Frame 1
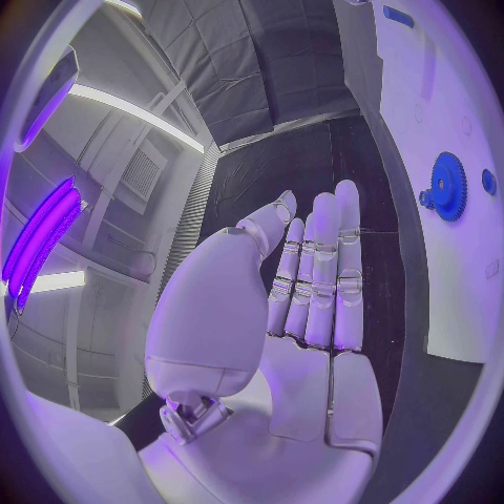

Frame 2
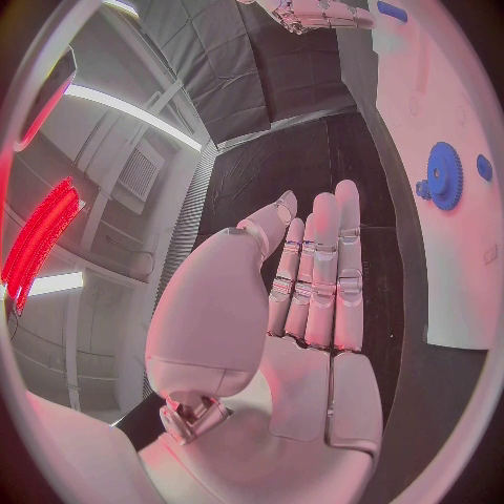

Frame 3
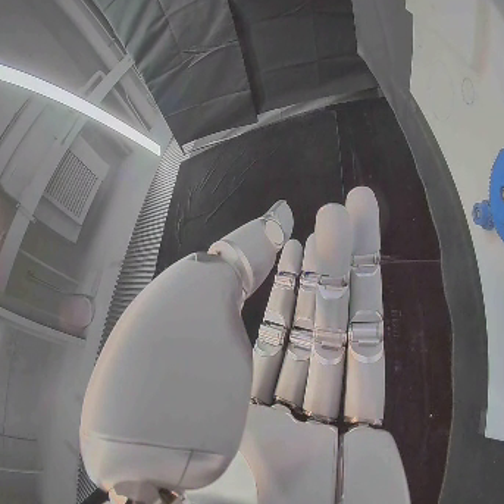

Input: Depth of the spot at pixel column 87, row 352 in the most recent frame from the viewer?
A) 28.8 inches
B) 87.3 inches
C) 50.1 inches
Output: C
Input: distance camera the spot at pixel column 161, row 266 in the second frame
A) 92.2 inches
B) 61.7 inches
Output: B
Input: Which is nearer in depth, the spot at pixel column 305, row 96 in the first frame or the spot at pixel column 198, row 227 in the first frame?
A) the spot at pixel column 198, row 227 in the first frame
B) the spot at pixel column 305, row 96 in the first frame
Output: B
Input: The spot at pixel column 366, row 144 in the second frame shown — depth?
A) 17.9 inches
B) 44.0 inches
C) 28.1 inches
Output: C
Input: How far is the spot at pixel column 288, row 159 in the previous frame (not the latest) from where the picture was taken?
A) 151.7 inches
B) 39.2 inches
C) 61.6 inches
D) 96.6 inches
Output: B
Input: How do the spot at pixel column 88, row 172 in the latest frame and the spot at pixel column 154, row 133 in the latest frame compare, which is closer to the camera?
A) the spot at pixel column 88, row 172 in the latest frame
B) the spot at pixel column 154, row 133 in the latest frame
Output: A
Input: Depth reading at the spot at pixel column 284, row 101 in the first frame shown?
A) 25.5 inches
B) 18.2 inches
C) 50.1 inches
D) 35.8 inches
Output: D
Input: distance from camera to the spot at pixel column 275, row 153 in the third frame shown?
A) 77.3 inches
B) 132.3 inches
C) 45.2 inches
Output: C
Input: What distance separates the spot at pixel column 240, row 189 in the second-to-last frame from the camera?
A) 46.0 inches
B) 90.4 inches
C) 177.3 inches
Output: A
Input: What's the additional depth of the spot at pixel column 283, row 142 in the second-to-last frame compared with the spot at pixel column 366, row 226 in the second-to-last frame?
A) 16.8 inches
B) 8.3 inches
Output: A
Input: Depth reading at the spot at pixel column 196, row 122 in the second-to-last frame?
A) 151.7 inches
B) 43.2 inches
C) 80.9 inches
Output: C
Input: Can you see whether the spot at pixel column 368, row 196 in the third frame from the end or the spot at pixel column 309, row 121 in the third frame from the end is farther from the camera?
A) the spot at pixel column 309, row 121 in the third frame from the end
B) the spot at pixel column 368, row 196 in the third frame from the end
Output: A
